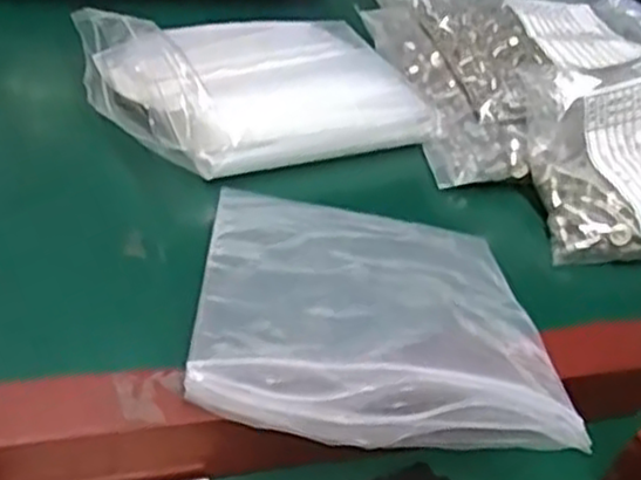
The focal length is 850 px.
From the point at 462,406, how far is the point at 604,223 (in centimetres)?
22.1

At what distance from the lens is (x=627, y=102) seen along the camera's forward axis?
513 millimetres

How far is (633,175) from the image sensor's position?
0.509m

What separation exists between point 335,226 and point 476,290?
81 mm

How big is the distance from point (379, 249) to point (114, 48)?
20.6cm

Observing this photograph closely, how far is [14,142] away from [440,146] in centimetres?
35.0

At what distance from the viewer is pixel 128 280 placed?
81.0 centimetres

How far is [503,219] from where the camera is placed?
0.521 meters

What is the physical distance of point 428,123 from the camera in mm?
534

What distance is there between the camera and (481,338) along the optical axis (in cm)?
35.4

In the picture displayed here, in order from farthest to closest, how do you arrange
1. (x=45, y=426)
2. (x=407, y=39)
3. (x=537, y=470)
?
(x=407, y=39)
(x=537, y=470)
(x=45, y=426)

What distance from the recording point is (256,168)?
1.583 ft

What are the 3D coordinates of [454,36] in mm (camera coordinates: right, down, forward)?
(87, -132, 558)

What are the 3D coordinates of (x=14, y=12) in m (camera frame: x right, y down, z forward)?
(-0.212, -0.158, 0.586)

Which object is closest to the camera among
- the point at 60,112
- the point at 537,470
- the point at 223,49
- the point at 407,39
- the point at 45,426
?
the point at 45,426

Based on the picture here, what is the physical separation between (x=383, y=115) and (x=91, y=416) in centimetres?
28.8

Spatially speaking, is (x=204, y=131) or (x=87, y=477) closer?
(x=87, y=477)

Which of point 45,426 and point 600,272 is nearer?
point 45,426

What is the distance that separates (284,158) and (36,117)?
26.4cm

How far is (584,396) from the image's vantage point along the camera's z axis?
0.374 metres

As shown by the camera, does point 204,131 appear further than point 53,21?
No

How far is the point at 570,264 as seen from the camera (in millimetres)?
488

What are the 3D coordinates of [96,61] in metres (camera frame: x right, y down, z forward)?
(-0.130, -0.104, 0.492)
